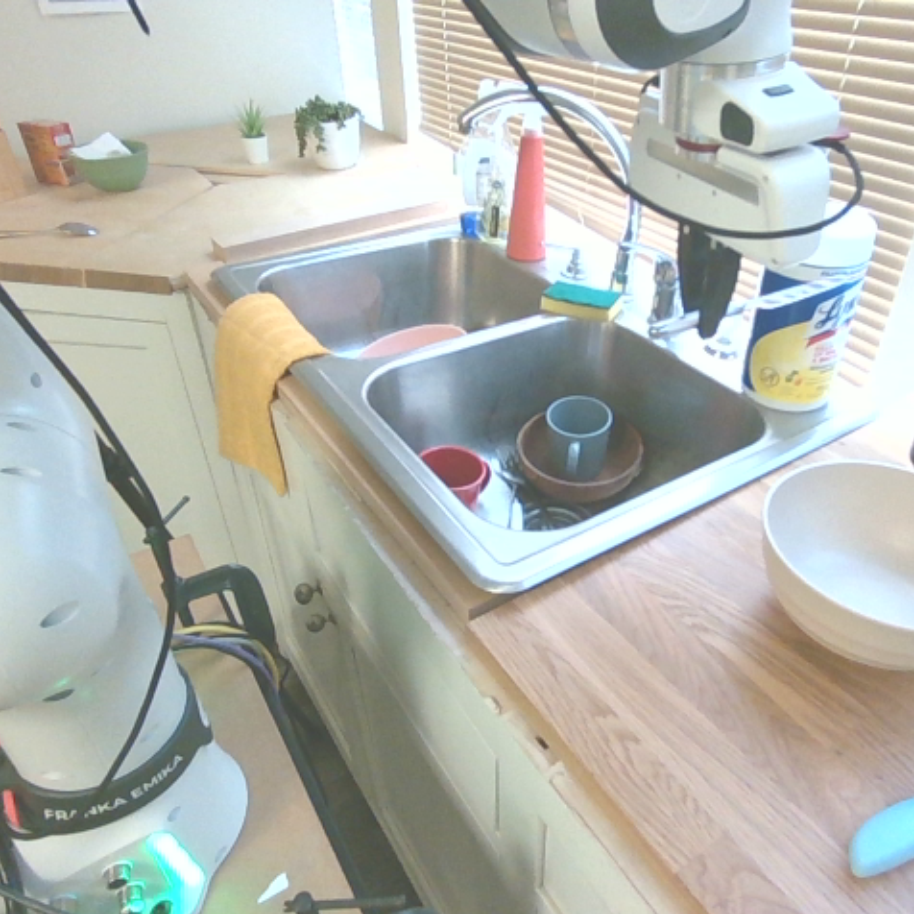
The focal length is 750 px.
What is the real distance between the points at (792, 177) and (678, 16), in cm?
12.7
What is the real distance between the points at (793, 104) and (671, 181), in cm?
13.1
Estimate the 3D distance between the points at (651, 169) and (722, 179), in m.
0.089
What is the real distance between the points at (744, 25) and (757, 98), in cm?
4.4
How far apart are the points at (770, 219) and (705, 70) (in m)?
0.107
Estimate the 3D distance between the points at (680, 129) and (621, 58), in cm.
10.4
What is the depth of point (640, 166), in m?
0.632
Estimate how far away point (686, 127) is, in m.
0.524
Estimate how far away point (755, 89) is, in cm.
49.0
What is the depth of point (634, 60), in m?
0.442
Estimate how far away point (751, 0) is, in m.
0.445
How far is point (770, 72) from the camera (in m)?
0.495
